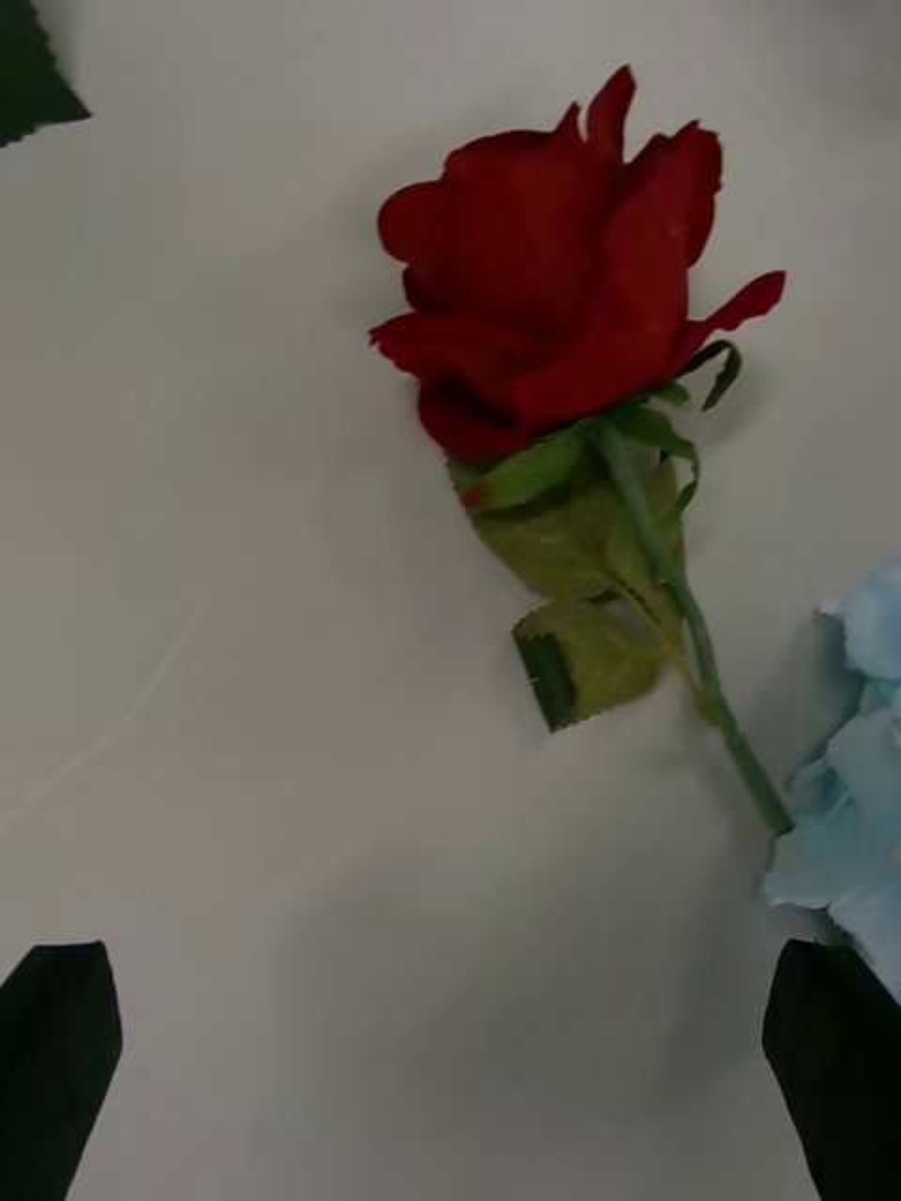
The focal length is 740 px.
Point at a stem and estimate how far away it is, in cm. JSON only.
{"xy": [609, 440], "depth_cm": 18.2}
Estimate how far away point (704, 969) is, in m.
0.196
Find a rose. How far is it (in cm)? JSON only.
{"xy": [524, 286], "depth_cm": 14.9}
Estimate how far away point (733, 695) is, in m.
0.205
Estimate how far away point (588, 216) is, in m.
0.146
